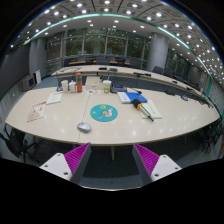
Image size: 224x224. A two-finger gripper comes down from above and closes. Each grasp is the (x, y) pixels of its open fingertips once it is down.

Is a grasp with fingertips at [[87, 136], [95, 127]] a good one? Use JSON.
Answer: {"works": false, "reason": "slips"}

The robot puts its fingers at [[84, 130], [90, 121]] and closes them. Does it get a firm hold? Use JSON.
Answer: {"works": false, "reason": "finger_hits_object"}

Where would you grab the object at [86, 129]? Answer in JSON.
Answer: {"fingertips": [[84, 134], [91, 125]]}

